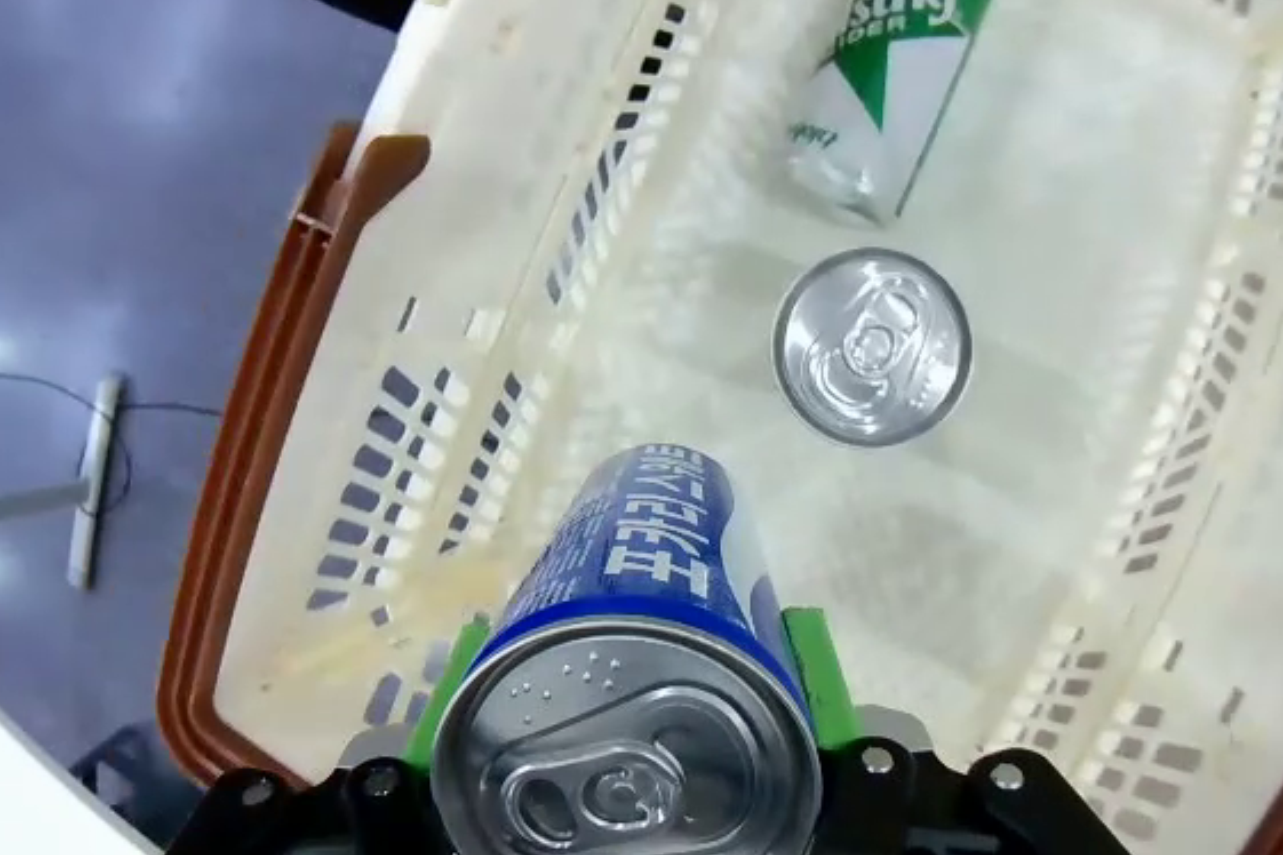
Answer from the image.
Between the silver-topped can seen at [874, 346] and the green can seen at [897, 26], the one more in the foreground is the silver-topped can.
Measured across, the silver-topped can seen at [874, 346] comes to 0.051 metres.
